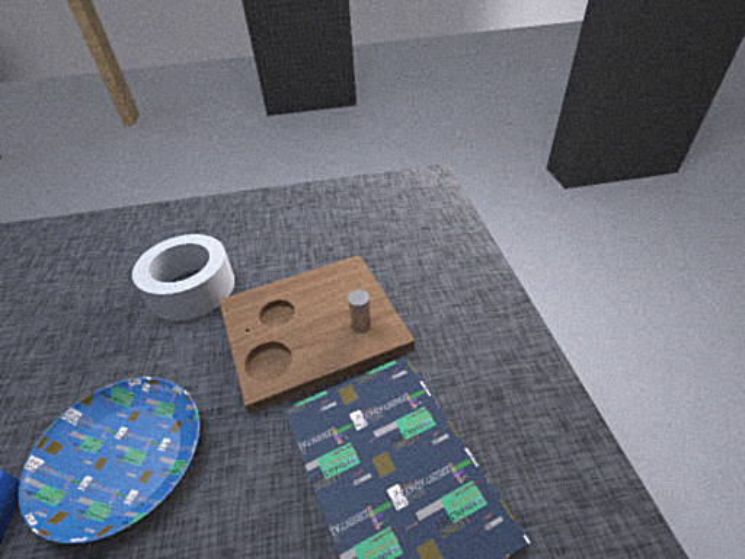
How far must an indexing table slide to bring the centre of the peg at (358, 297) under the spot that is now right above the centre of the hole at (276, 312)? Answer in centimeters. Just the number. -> 10.6
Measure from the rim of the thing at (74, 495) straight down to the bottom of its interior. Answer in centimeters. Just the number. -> 1.7
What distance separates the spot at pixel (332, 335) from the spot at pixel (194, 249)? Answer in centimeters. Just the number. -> 24.1
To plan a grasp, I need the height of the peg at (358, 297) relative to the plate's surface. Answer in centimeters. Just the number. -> 4.7
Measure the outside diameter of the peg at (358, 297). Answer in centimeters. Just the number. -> 2.3
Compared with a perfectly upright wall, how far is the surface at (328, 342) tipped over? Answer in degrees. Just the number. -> 90
